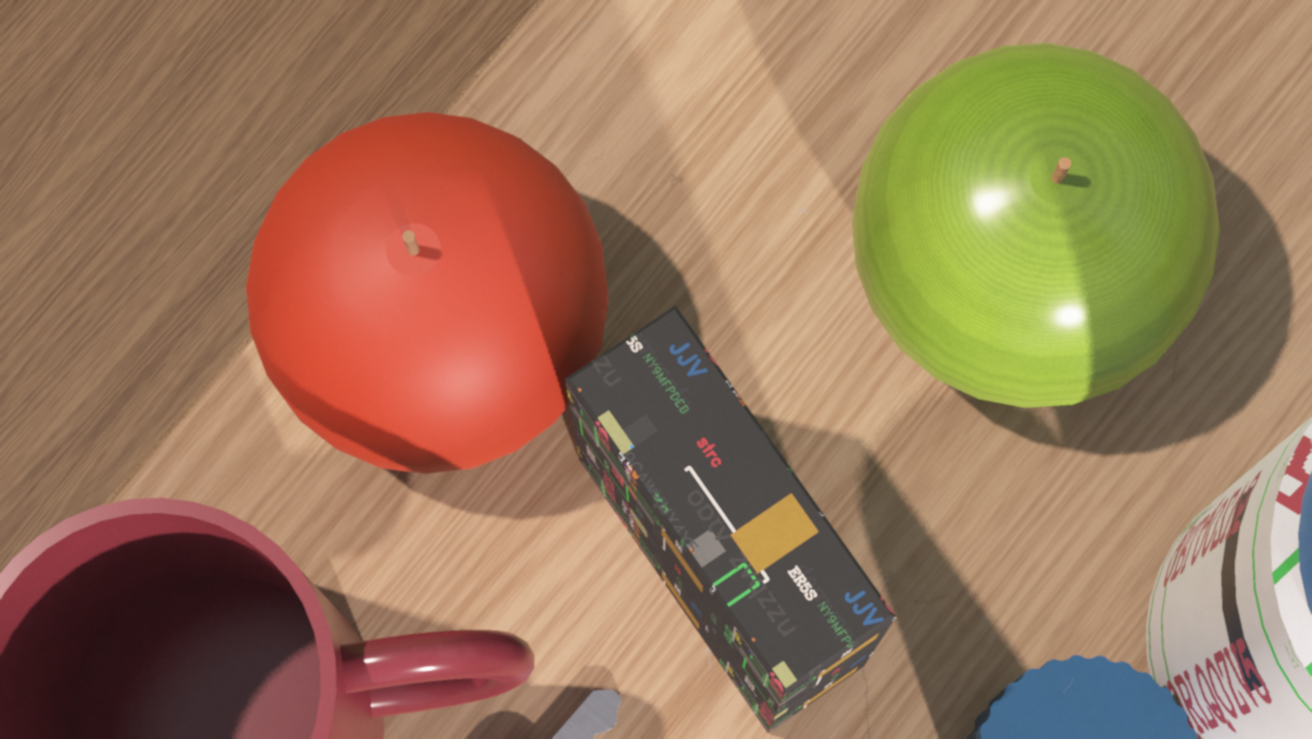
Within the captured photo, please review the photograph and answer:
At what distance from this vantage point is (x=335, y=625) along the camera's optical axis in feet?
1.76

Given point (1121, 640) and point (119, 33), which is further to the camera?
point (119, 33)

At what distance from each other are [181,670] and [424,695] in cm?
6.1

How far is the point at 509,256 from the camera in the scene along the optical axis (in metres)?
0.55

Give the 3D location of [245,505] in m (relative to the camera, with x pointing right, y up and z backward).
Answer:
(-0.094, -0.031, -0.612)

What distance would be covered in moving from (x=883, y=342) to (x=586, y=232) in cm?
8.6

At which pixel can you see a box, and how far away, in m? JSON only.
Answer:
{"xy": [723, 520], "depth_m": 0.521}

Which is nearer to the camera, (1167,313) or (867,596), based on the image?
(867,596)

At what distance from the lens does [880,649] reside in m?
0.60

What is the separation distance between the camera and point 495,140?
0.57m

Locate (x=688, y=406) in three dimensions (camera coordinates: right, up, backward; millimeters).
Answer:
(6, -7, -526)

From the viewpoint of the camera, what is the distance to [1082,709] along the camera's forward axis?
1.871 feet

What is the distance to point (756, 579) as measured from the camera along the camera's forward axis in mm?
518

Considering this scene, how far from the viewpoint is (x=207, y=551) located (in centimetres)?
56.8

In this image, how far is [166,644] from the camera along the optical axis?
601 millimetres

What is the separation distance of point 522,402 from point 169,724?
0.372 feet

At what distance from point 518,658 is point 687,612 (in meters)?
0.07

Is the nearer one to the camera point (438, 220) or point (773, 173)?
point (438, 220)
